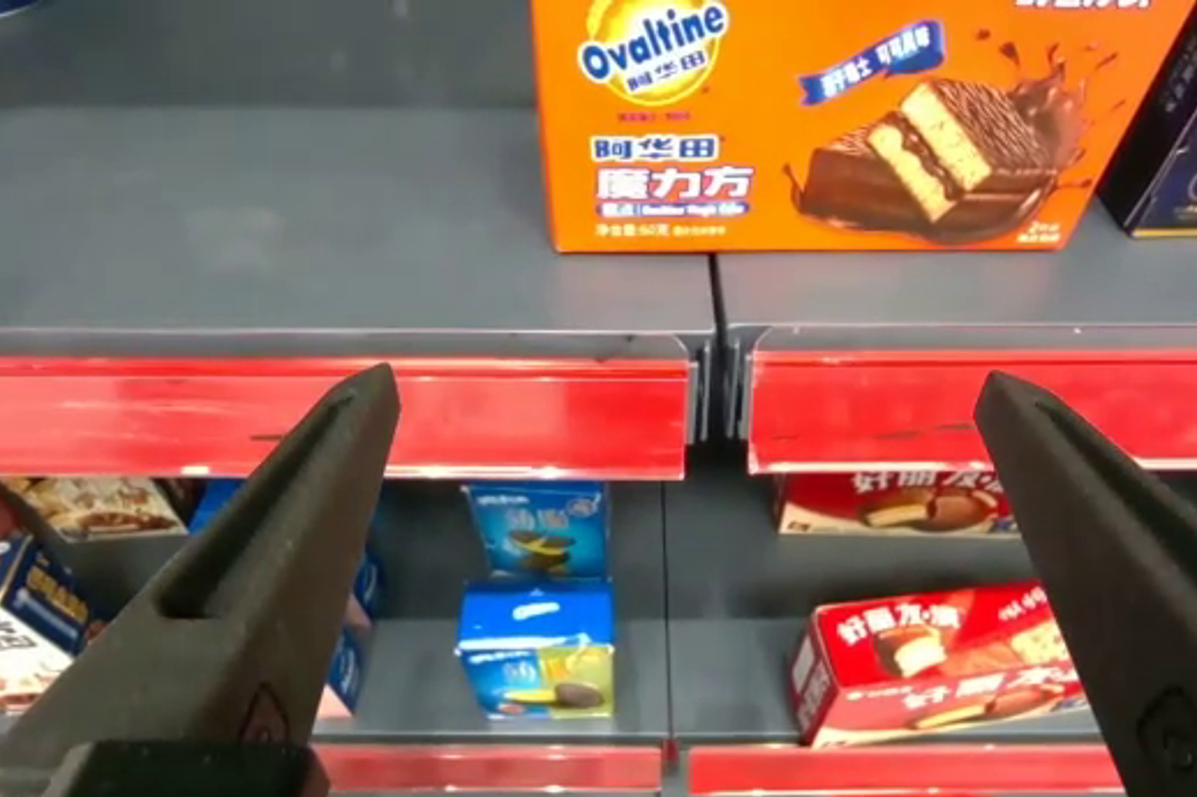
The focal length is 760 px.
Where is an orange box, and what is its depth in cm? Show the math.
Position in the image: (860, 125)
Endpoints: (544, 125), (1126, 125)
Size in the image = 1126 − 544 = 582 px
Actual size ≈ 18.0 cm
Distance from the camera = focal length × actual size / size in the image = 760 × 18.0 / 582 = 23.5 cm
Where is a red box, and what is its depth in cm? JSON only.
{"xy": [916, 666], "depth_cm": 48.6}
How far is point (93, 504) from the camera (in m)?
0.63
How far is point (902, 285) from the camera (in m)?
0.26
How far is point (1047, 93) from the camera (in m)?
0.23
